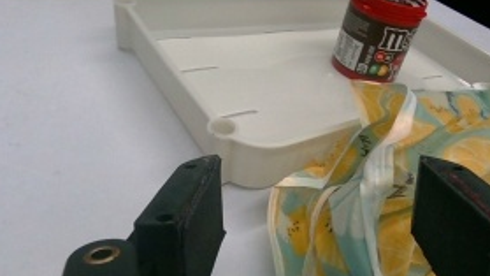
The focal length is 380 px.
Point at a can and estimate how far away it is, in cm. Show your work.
Location: (387, 9)
Opposite edges: (342, 20), (409, 42)
Apparent size = √((409 − 342)² + (42 − 20)²) = 71 px
Actual size ≈ 6.0 cm
Depth = focal length × actual size / apparent size = 380 × 6.0 / 71 = 32.1 cm
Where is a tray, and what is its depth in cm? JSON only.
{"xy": [232, 46], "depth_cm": 34.6}
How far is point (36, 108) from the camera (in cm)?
23.4
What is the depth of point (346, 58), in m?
0.345
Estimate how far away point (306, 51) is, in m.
0.374
